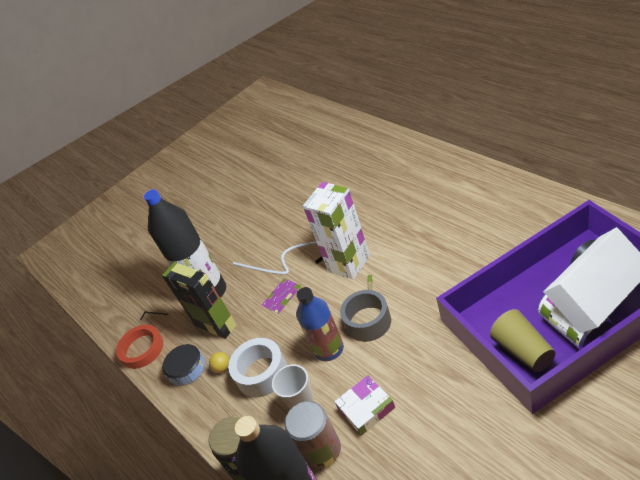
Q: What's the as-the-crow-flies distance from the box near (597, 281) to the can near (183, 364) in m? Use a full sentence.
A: The box near (597, 281) and the can near (183, 364) are 0.82 m apart.
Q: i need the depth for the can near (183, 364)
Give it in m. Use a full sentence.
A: Looking through the camera, the can near (183, 364) is about 1.37 m away.
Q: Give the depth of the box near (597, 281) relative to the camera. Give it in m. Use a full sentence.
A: The image puts the box near (597, 281) at a depth of 1.12 m.
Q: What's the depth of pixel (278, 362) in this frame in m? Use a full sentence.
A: Along the camera's viewing axis, pixel (278, 362) is 1.29 m out.
